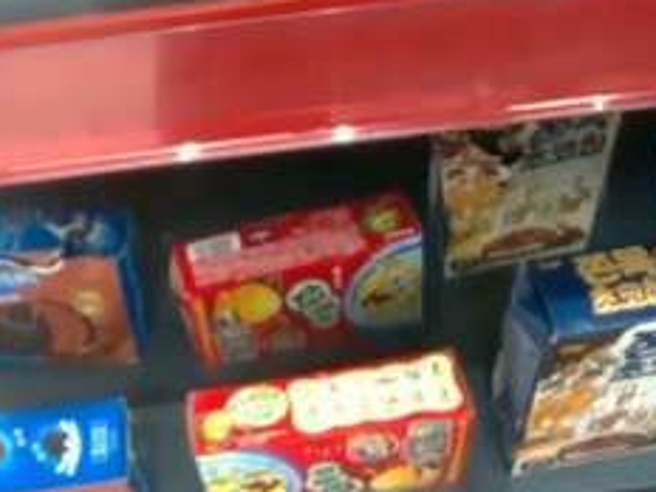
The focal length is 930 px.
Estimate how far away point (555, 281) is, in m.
0.436
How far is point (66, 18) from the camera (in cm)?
22.8
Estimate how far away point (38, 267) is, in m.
0.533
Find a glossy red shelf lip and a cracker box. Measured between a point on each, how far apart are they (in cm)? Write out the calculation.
Glossy red shelf lip: pixel (631, 26), depth: about 23.0 cm
Cracker box: pixel (326, 436), depth: about 46.4 cm
Difference in the image plane: about 17.7 cm
Depth difference = 46.4 - 23.0 = 23.4 cm
Straight-line distance = sqrt(difference in the image plane^2 + depth difference^2) = sqrt(17.7^2 + 23.4^2) = 29.3 cm
